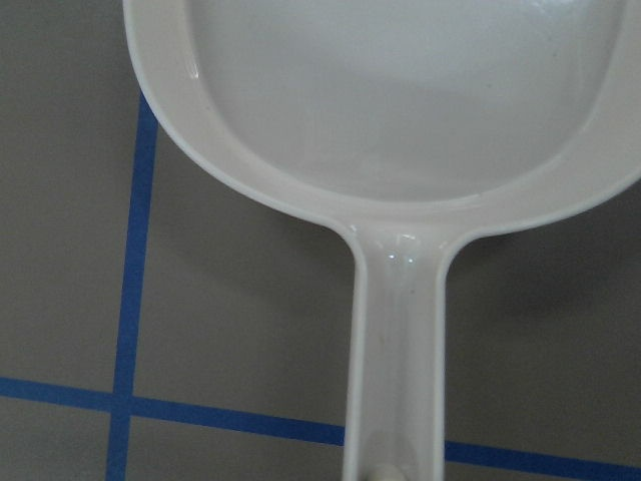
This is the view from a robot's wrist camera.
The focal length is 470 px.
Between the surface at column 120, row 354 and the surface at column 229, row 196, how far is it (centimeters)? Reply in plain English.
Answer: The distance of the surface at column 229, row 196 from the surface at column 120, row 354 is about 9.4cm.
Determine whether the surface at column 416, row 314 or the surface at column 47, row 328 is closer to the camera. Reply in plain English.
Answer: Checking the surface at column 416, row 314 against the surface at column 47, row 328, the one with less depth is the surface at column 416, row 314.
What's the 3D distance the surface at column 166, row 162 to the surface at column 276, row 101 (centimeters)? Reply in plain English.
Answer: The distance separating the surface at column 166, row 162 and the surface at column 276, row 101 is roughly 6.0cm.
What's the z-distance of the surface at column 166, row 162 from the camera (centimeters)? Reply in plain English.
Answer: The camera's distance to the surface at column 166, row 162 comes out to 22.1cm.
The surface at column 276, row 101 is how far from the camera (centimeters)? Reply in plain English.
Answer: The camera sees the surface at column 276, row 101 at a depth of 20.9cm.
Give the 3D distance separating the surface at column 106, row 348 and the surface at column 47, row 328. (in centimeters) Reply in plain English.
Answer: Measured in 3D, the distance from the surface at column 106, row 348 to the surface at column 47, row 328 is 3.1cm.
What's the distance to the surface at column 229, row 196 from the camera position (centimeters)? Reply in plain English.
Answer: The surface at column 229, row 196 is at a depth of 22.1cm.
